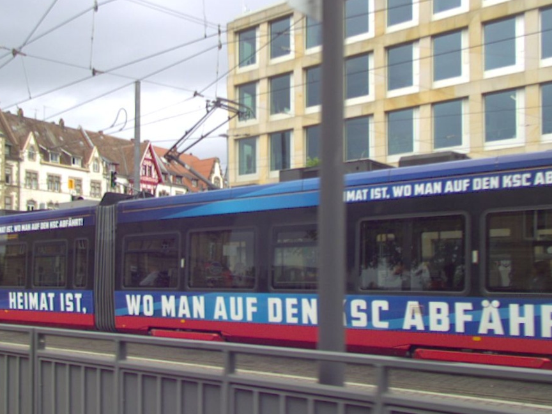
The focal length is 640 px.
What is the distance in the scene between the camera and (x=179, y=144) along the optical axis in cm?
1776

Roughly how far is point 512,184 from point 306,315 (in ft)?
12.9

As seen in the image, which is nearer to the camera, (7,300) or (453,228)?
(453,228)

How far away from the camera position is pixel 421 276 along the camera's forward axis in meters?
12.9

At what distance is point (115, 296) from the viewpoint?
14475mm

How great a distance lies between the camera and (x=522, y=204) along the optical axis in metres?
9.71

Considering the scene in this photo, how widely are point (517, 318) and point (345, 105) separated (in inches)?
308

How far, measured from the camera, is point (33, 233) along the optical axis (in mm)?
16554

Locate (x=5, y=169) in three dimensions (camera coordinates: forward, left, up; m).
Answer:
(73.56, 32.47, 4.48)

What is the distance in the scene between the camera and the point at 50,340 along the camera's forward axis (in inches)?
626

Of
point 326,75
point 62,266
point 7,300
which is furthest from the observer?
point 62,266

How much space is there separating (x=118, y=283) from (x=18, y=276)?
754 cm

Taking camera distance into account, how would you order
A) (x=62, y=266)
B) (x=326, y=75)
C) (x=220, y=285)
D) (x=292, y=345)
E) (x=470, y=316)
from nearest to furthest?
(x=326, y=75) < (x=470, y=316) < (x=292, y=345) < (x=220, y=285) < (x=62, y=266)

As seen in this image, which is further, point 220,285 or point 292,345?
point 220,285

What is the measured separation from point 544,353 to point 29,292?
1250 centimetres

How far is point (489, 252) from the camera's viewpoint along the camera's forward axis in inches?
389

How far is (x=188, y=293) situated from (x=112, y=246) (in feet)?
9.08

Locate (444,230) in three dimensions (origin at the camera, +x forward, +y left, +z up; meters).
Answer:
(12.84, -3.20, -0.47)

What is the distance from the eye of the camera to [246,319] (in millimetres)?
12221

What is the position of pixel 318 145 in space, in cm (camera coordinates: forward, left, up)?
(250, -15, 22)

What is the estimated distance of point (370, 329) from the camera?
10.8 m

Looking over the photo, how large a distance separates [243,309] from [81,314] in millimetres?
4998

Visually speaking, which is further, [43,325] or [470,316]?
[43,325]
